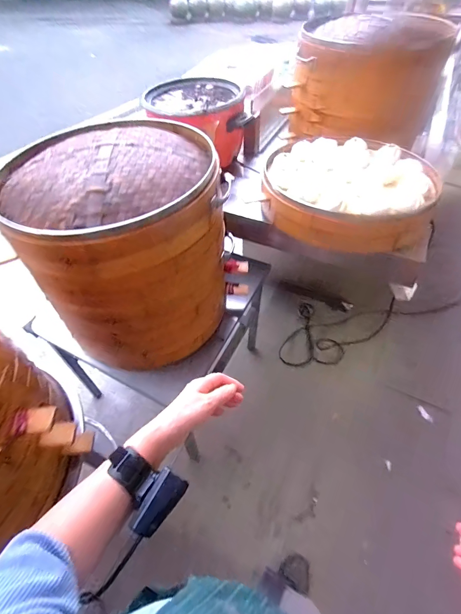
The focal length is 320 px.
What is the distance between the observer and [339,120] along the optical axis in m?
1.103

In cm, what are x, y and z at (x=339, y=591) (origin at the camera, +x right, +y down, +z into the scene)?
(34.8, 91.4, 111.1)

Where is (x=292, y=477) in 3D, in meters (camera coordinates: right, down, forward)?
(0.232, 0.637, 1.265)

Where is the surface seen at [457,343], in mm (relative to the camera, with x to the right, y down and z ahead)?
(1005, 155, 1482)

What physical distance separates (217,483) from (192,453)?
0.547 feet

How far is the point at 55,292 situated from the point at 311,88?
106.0 centimetres

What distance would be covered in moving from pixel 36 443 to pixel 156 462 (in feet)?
1.079

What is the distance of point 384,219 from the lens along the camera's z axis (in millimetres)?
827

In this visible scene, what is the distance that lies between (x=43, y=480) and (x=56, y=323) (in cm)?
58.4

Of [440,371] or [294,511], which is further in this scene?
[440,371]

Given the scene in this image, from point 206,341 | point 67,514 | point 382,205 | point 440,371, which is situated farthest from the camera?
point 440,371

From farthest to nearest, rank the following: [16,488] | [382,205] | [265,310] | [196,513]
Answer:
1. [265,310]
2. [196,513]
3. [382,205]
4. [16,488]

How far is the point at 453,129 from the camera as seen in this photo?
1.469 meters

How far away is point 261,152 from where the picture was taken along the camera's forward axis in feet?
4.414

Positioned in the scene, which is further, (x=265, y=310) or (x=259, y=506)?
(x=265, y=310)

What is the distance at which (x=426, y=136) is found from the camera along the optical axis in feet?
4.434

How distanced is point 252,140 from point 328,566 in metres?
1.534

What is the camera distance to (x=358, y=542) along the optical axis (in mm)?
1178

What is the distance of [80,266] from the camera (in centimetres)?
59.8

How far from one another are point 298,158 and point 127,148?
55.5 centimetres

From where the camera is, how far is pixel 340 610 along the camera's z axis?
1.090 metres

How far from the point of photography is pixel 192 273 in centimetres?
73.2

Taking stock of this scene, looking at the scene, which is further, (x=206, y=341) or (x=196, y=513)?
(x=196, y=513)
